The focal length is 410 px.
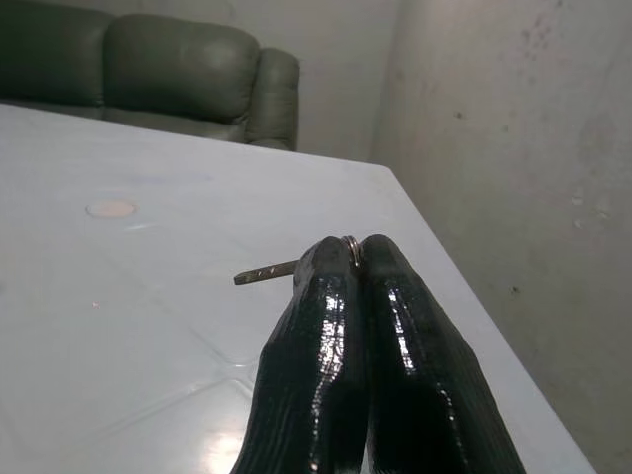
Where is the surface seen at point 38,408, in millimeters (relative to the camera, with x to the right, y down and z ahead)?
(-151, 93, 223)

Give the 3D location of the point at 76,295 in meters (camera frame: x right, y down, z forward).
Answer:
(-0.186, 0.045, 0.314)

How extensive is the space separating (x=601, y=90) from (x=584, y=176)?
10.0 cm

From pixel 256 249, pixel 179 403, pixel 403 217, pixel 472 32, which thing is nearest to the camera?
pixel 179 403

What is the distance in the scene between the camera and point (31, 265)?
33.9cm

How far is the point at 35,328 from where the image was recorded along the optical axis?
0.276 m

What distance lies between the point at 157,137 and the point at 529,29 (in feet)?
2.399

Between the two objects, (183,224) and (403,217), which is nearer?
(183,224)

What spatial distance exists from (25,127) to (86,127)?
0.363 ft

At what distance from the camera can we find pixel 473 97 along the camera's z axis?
809mm

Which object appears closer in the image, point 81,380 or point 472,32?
point 81,380

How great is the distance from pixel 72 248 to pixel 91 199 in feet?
0.374

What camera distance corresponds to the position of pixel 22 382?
9.29 inches

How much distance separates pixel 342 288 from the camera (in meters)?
0.073

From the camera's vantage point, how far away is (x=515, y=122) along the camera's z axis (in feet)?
2.177

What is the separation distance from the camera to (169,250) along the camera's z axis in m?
0.397

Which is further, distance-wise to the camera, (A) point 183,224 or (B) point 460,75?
(B) point 460,75

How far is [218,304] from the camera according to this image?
332 mm

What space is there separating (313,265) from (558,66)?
24.89 inches

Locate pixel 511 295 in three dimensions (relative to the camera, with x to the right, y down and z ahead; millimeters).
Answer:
(292, 87, 609)

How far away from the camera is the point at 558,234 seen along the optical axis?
52.0 centimetres

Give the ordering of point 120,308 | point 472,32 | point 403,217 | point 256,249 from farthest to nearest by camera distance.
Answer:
point 472,32, point 403,217, point 256,249, point 120,308

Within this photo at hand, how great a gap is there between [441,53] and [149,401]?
3.288 feet
